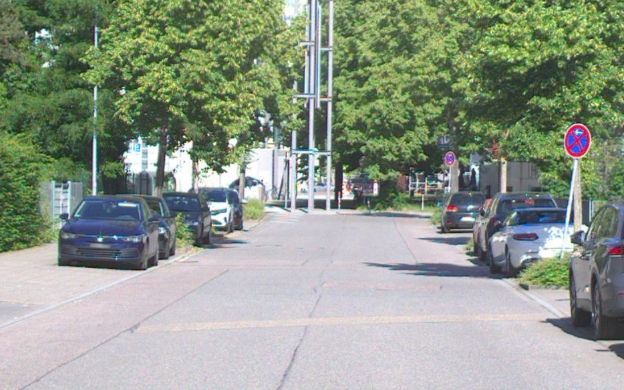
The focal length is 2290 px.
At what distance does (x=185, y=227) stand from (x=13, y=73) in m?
19.7

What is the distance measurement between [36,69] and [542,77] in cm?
3334

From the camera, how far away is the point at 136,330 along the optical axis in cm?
2701

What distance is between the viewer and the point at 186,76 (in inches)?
2168

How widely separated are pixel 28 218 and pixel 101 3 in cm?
1719

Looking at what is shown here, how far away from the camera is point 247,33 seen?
55365 mm

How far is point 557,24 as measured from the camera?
130ft

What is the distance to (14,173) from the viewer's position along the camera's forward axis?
49.9 meters

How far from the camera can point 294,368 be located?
21471 millimetres

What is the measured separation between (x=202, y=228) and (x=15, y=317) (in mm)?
29066

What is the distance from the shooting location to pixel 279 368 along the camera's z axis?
70.4 ft

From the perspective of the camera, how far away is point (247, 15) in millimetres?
55517

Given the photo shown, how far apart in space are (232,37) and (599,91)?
1705cm

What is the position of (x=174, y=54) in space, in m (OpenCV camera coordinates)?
(-3.36, -3.40, 56.04)

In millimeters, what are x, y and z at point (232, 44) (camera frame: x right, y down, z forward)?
(-1912, -3620, 55567)

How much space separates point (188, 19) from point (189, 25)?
0.81ft

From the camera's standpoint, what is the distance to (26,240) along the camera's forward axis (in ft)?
170

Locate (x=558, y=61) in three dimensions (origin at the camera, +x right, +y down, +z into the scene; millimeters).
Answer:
(4278, -2314, 39715)
